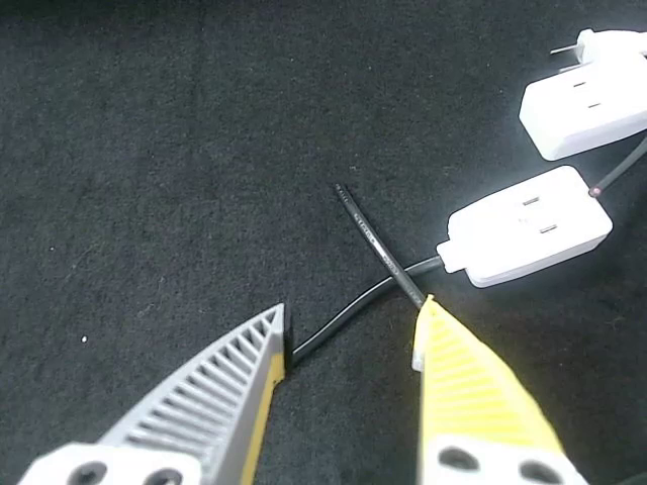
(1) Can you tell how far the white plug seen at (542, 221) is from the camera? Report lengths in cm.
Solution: 16.2
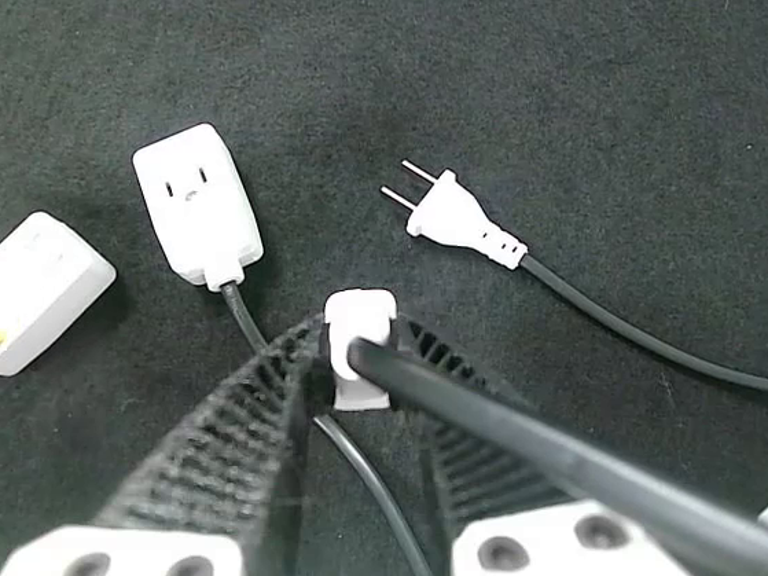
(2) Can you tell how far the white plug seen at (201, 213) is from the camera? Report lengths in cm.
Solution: 20.4
